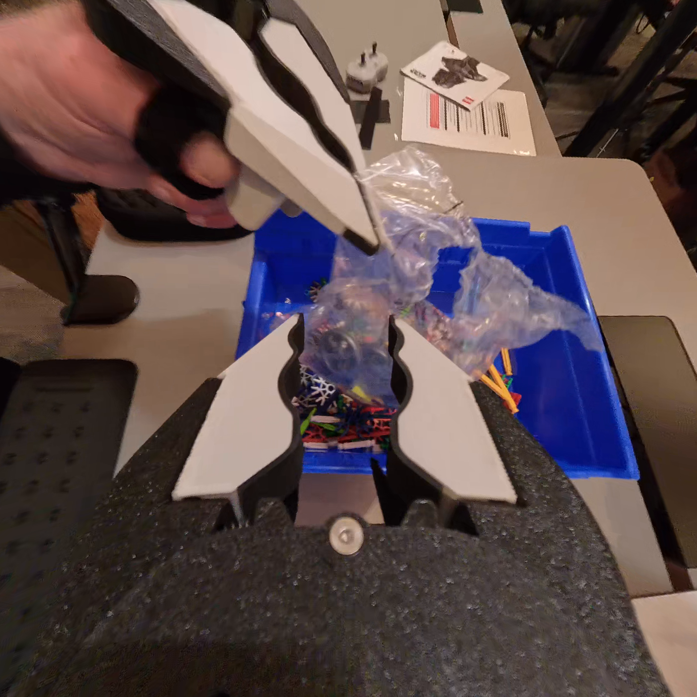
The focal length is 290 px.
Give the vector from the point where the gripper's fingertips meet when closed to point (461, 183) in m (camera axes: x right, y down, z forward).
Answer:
(0.162, -0.222, 0.267)

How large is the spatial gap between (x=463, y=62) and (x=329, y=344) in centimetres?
91.9

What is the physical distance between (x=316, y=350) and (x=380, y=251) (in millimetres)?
65

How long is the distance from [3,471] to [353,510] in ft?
0.97

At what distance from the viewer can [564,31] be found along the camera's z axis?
2112mm

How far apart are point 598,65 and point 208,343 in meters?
3.51

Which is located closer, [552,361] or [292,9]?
[292,9]

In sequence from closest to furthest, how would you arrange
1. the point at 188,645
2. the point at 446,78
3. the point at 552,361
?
the point at 188,645 < the point at 552,361 < the point at 446,78

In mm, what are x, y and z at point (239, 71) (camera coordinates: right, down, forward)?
(-37, -94, 99)

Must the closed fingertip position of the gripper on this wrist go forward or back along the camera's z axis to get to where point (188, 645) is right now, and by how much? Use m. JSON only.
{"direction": "back", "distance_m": 0.113}

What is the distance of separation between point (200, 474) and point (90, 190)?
239 mm

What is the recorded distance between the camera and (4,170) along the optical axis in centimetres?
16.2

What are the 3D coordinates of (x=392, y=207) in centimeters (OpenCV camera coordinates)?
(1.7, -5.4, 11.2)

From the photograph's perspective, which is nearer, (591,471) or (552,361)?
(591,471)

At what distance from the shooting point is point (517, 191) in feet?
1.38

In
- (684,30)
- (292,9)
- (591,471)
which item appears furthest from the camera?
(684,30)

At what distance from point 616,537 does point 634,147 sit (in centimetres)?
254.1

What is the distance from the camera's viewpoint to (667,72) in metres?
1.34

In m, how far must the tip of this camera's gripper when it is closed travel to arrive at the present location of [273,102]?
0.09

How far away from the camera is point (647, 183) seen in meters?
0.44

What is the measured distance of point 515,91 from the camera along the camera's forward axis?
67.9 cm

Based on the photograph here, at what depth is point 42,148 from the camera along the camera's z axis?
0.484 feet

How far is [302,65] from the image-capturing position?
119 mm

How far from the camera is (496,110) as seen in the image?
64.8 centimetres

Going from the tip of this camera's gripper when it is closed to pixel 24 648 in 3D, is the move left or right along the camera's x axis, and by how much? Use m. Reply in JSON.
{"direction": "left", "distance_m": 0.230}

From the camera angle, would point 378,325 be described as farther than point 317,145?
Yes

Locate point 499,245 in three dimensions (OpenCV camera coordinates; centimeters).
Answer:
(14.7, -10.0, 28.4)
